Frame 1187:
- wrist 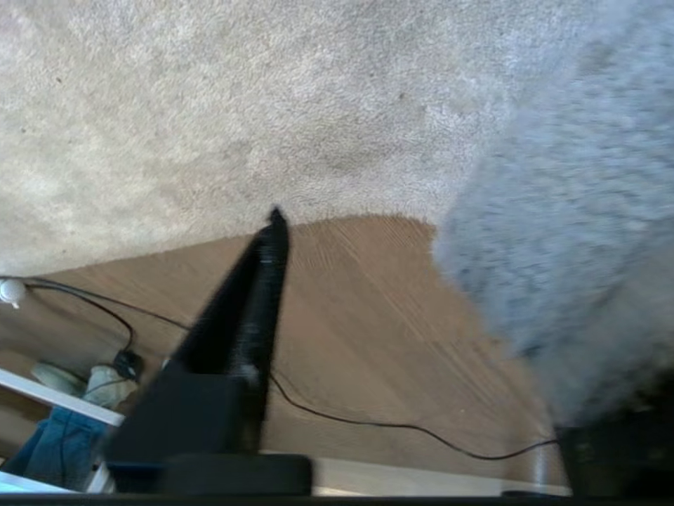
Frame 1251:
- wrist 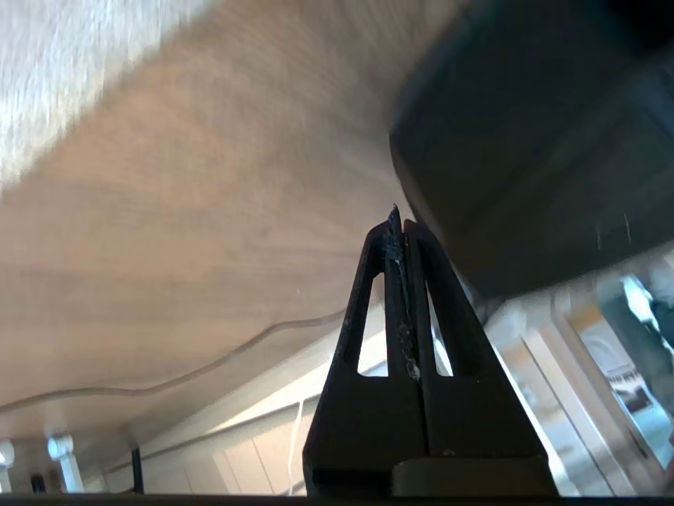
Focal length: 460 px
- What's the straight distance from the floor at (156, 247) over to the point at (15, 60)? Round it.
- 0.26 m.
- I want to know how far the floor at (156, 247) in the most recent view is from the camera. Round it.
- 0.48 m.
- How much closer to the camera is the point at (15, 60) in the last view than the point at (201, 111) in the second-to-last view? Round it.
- 0.15 m.
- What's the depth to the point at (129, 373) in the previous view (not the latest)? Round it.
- 1.08 m.
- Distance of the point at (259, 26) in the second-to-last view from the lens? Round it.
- 0.32 m.
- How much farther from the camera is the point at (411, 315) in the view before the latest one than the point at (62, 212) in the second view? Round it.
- 0.24 m.
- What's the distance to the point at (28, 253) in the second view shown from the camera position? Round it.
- 0.40 m.
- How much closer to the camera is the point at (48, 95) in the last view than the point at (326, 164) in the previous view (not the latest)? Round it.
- 0.14 m.
